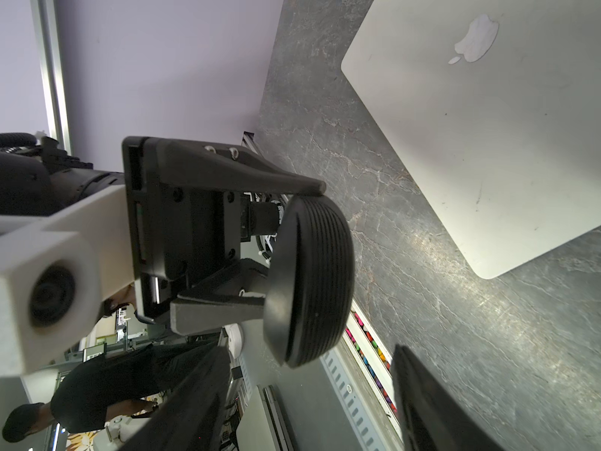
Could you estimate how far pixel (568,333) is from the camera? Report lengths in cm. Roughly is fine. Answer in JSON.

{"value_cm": 17}

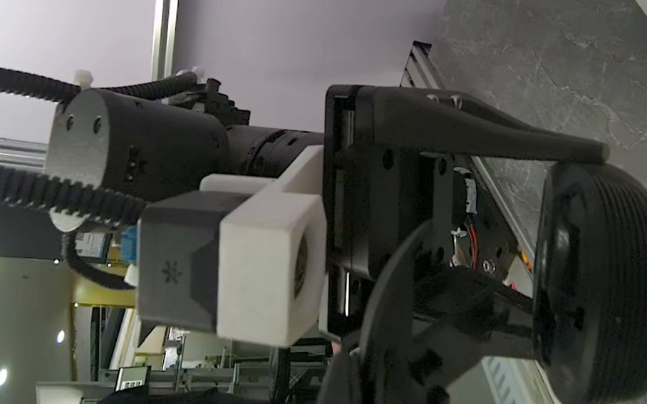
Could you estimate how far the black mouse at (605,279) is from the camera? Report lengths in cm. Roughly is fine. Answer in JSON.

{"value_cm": 12}

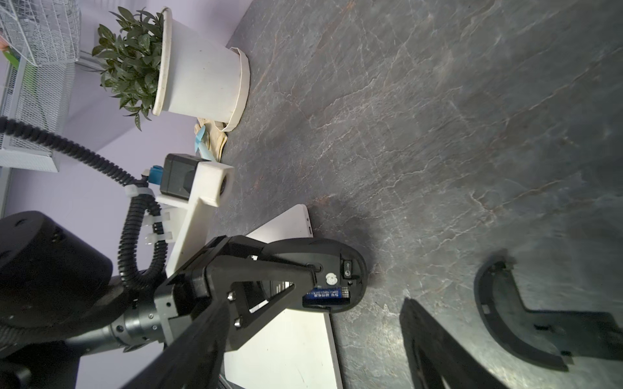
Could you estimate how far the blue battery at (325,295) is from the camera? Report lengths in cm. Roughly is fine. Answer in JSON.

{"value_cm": 18}

